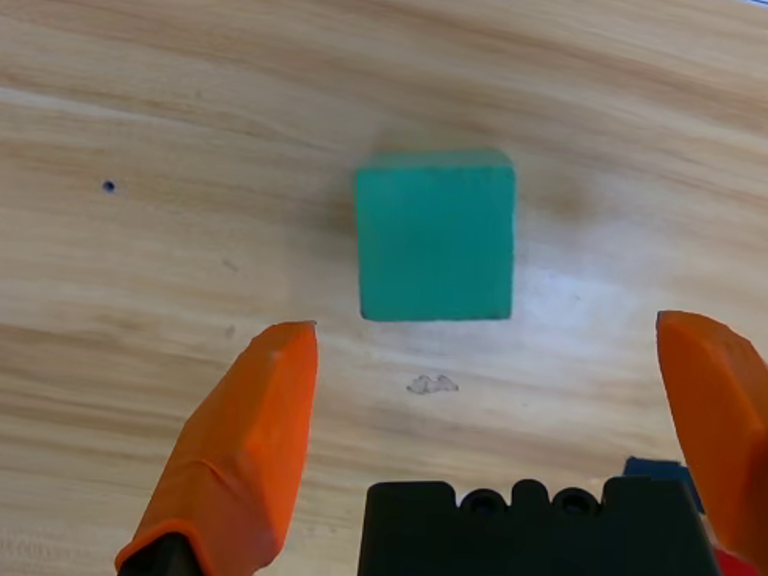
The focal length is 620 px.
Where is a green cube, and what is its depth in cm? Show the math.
Pixel: (436, 236)
Edge pixels: (358, 235), (514, 235)
Span in pixels = 514 - 358 = 156 px
Actual span ~ 3.9 cm
Distance from the camera = focal length * actual span / span in pixels = 620 * 3.9 / 156 = 15.5 cm
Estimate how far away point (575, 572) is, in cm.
6.9
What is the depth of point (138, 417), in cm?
22.0
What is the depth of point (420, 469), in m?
0.228
